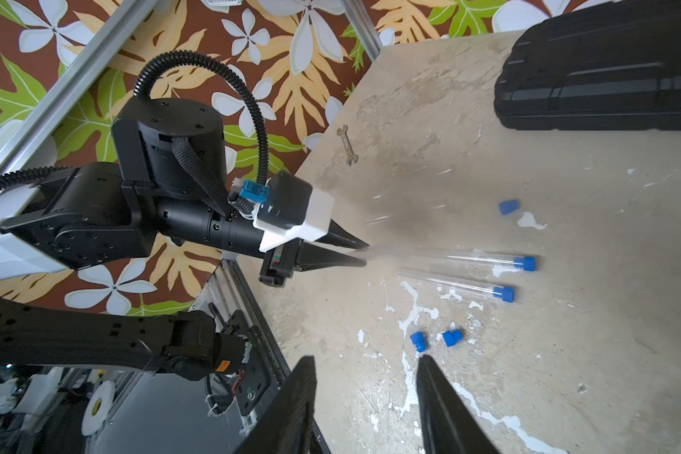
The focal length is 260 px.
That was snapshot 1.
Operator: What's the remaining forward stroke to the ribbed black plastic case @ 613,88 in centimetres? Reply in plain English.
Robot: The approach depth from the fingertips to the ribbed black plastic case @ 613,88 is about 24.5cm.
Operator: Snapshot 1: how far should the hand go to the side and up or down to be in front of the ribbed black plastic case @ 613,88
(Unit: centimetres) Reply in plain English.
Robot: Before approaching the ribbed black plastic case @ 613,88, the arm must first move 26.4cm to the right and 8.8cm up.
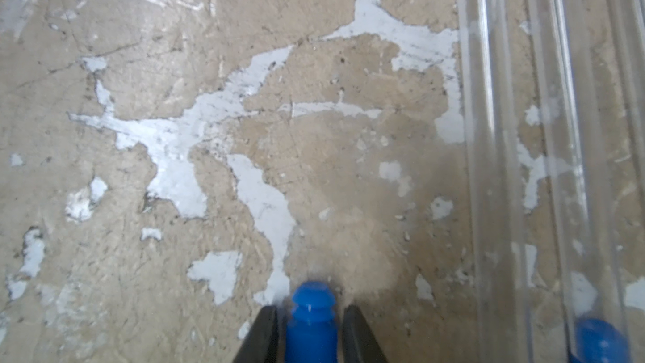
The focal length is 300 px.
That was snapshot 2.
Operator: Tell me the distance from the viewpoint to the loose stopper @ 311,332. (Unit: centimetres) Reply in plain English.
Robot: The loose stopper @ 311,332 sits 8.8cm from the camera.
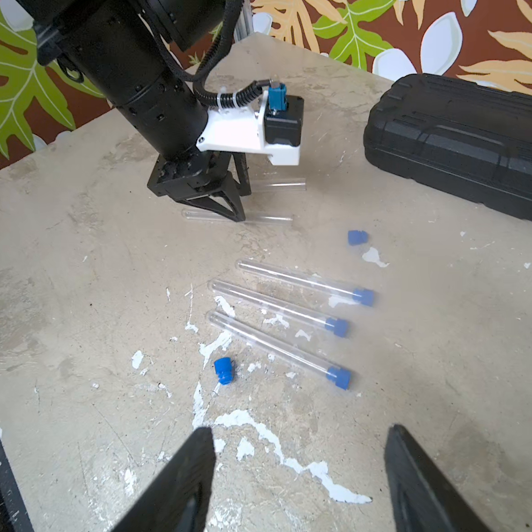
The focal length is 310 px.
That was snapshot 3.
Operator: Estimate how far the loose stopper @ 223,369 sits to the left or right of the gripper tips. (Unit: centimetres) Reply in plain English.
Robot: The lateral shift required before the jaws line up with the loose stopper @ 223,369 is 7.2cm to the left.
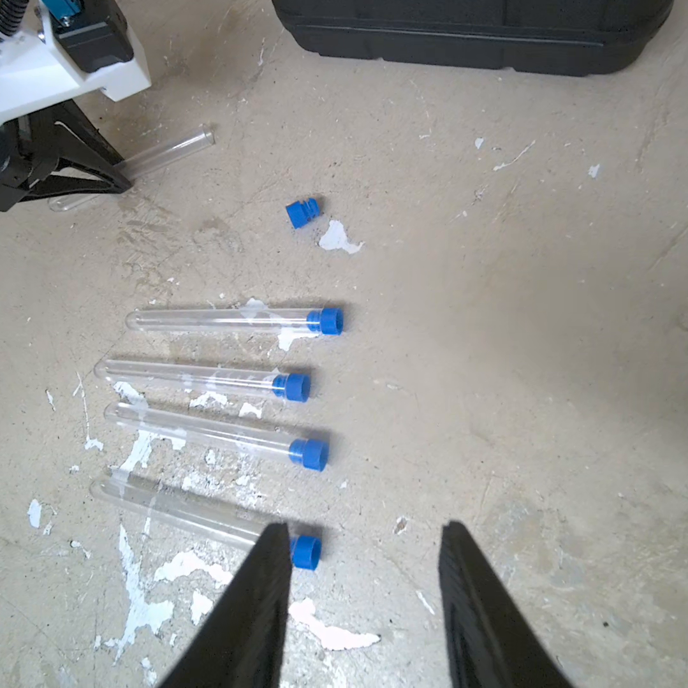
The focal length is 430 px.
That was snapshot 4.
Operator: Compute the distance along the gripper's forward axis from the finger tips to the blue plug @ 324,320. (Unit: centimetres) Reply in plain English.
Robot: Only counting the approach direction, the blue plug @ 324,320 is forward of the fingertip plane by 17.0cm.
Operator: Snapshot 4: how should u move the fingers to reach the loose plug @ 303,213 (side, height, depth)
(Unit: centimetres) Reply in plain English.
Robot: Expressed in the hand's own frame, the displacement to the loose plug @ 303,213 is 4.1cm to the left, 1.0cm up and 22.1cm forward.
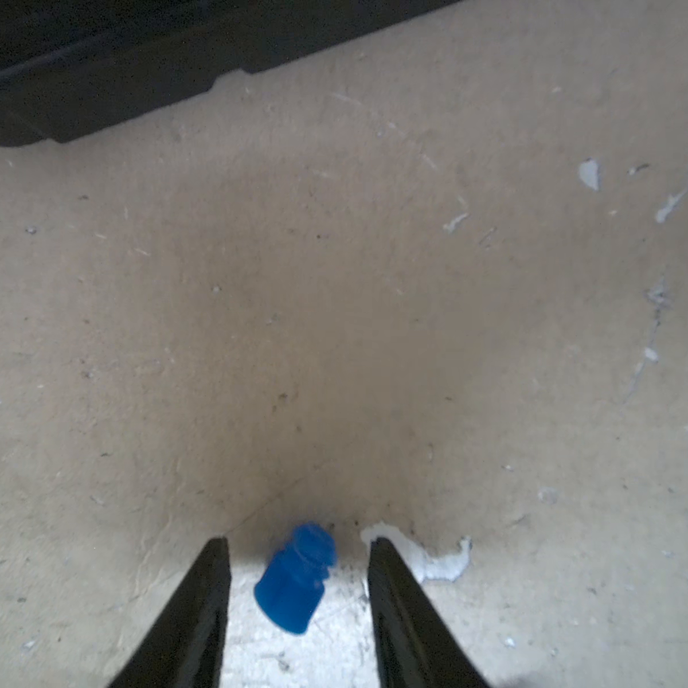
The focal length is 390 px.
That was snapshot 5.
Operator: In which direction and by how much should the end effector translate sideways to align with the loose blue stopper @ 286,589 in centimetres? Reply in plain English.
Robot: Relative to the jaws, the side-to-side position of the loose blue stopper @ 286,589 is 0.3cm to the left.
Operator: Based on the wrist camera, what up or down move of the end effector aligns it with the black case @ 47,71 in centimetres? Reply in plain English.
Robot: Seen from the wrist camera, the black case @ 47,71 sits off the gripper axis vertically, at 9.8cm up.
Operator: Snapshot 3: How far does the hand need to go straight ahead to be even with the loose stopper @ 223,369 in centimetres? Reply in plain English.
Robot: For the fingertips to be even with the loose stopper @ 223,369, the arm must advance 15.5cm.
